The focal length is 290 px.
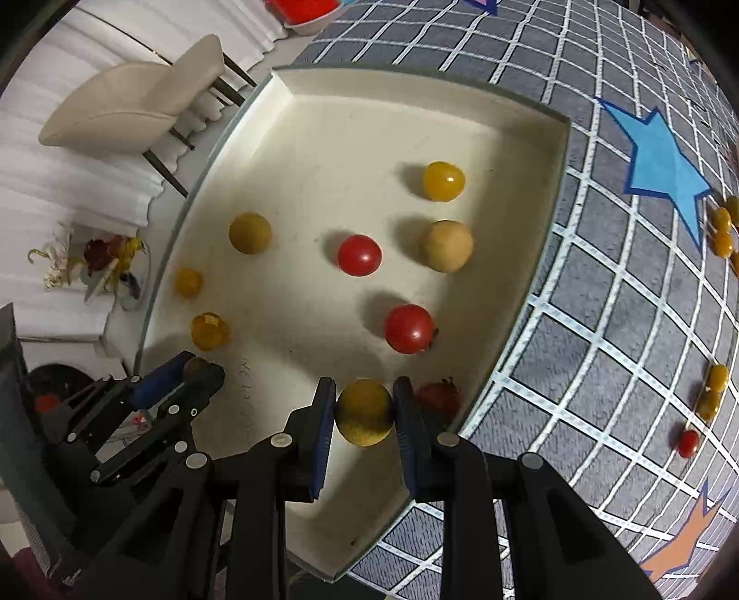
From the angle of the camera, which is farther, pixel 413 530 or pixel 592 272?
pixel 413 530

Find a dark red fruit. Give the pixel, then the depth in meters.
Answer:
[439,395], 0.120 meters

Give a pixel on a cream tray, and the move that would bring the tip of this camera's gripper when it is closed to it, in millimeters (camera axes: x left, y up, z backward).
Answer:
(324, 139), offset (27, 155, -35)

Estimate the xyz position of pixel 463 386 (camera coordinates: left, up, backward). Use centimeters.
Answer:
(-4.7, -3.4, -12.5)

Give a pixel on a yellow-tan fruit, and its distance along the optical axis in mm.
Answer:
[364,412], 102 mm

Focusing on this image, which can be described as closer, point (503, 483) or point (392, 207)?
point (503, 483)

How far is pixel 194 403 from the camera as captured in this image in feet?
0.442

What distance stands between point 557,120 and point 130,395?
29.0cm

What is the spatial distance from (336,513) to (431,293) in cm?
14.5

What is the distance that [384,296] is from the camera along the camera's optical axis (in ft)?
0.474

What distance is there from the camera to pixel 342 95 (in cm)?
16.2

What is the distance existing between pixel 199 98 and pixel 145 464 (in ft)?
4.792

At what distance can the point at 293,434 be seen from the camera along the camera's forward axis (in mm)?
81

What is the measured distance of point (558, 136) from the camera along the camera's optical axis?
104mm

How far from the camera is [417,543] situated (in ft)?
0.432

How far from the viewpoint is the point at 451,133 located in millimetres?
139

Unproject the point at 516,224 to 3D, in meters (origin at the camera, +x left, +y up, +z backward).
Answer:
(-0.079, 0.047, -0.126)

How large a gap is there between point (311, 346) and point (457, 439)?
10.0 centimetres

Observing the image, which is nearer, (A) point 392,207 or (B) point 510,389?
(B) point 510,389

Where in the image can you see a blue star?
[665, 171]

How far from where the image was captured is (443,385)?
12.4cm
